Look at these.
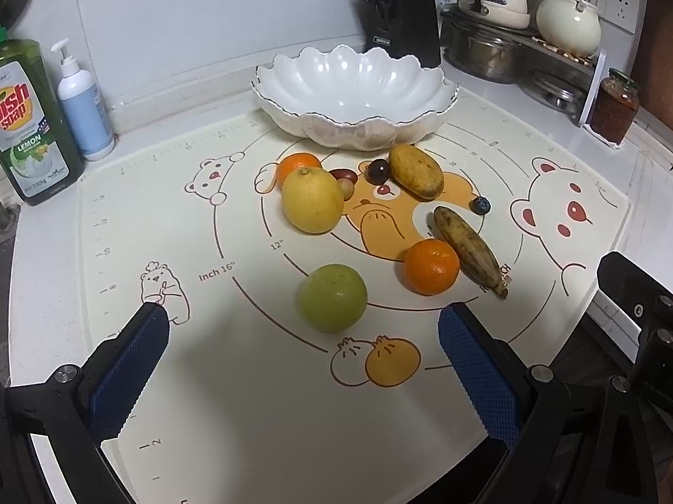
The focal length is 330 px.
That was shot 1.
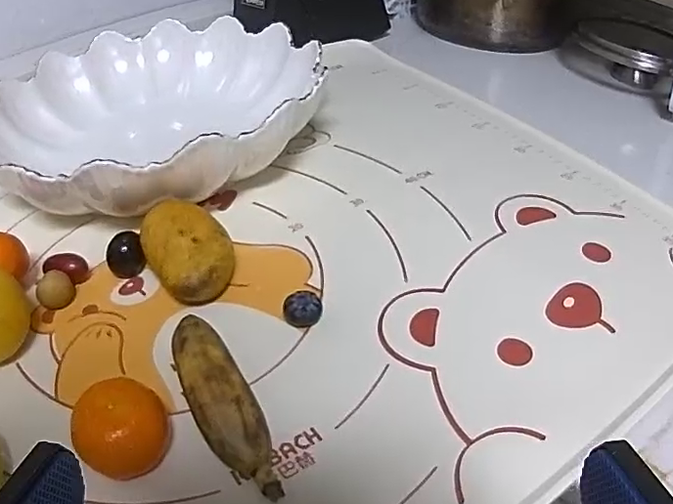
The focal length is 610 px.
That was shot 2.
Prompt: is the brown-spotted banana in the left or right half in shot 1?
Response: Right

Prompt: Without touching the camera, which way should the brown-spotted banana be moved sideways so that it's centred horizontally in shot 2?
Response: Right

